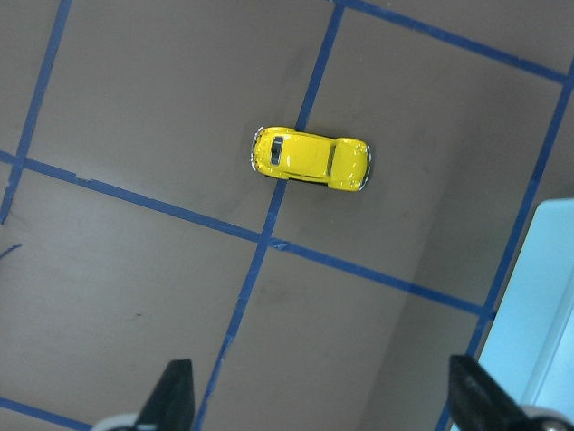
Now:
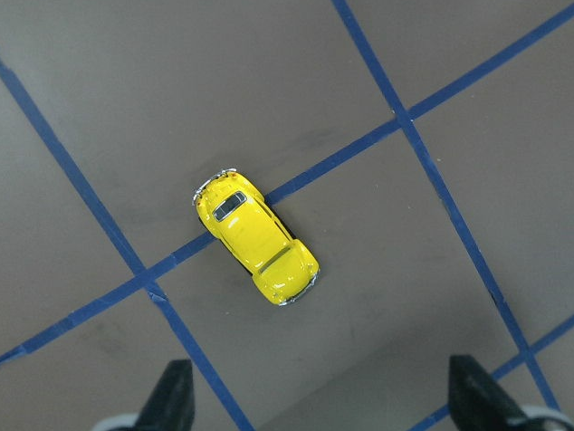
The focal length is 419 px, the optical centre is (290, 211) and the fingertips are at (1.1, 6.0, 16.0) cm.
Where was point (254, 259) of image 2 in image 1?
[319, 170]
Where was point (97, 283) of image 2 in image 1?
[239, 265]
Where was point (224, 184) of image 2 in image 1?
[262, 141]
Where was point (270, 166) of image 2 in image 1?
[282, 106]
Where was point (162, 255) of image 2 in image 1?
[263, 217]
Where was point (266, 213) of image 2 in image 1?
[303, 135]
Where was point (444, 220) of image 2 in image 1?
[427, 41]
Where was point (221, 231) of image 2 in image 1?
[285, 170]
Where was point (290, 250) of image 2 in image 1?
[336, 146]
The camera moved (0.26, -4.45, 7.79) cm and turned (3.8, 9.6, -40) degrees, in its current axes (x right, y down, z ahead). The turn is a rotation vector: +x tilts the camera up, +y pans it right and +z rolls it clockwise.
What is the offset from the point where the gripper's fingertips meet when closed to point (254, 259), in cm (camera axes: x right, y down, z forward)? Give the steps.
Match in image 1: (319, 170)
Lens distortion: small
With the camera's turn undone = (319, 170) rotated by (-3.8, -9.6, 40) degrees = (264, 200)
Parallax in y = 200 - 259 = -59 px
Pixels from centre = 200 - 211 = -11 px
Depth = (focal length × move down - pixels from centre × move ahead) / parallax = (419 × (-4.45) - (-11) × 7.79) / (-59) = (-1864.55 - (-85.69)) / (-59) = -1778.86 / (-59) = 30.2 cm
Right of the camera = (x - centre x) × depth / focal length = (254 - 290) × 30.2 / 419 = -2.6 cm
Down from the camera = (y - centre y) × depth / focal length = (259 - 211) × 30.2 / 419 = 3.5 cm
Offset = (right, down, depth) - fingertips = (-2.6, 3.5, 30.2) - (1.1, 6.0, 16.0) = (-3.7, -2.5, 14.2) cm
If I closed now, would that point be between the fingertips? no
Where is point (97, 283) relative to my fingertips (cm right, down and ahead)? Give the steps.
Match in image 1: (239, 265)
Lens distortion: small
With the camera's turn undone = (239, 265) rotated by (-3.8, -9.6, 40) degrees = (137, 222)
Parallax in y = 222 - 283 = -61 px
Pixels from centre = 222 - 211 = 11 px
Depth = (focal length × move down - pixels from centre × move ahead) / parallax = (419 × (-4.45) - 11 × 7.79) / (-61) = (-1864.55 - 85.69) / (-61) = -1950.24 / (-61) = 32.0 cm
Right of the camera = (x - centre x) × depth / focal length = (97 - 290) × 32.0 / 419 = -14.7 cm
Down from the camera = (y - centre y) × depth / focal length = (283 - 211) × 32.0 / 419 = 5.5 cm
Offset = (right, down, depth) - fingertips = (-14.7, 5.5, 32.0) - (1.1, 6.0, 16.0) = (-15.8, -0.5, 16.0) cm
If I closed now, would that point be between the fingertips? no
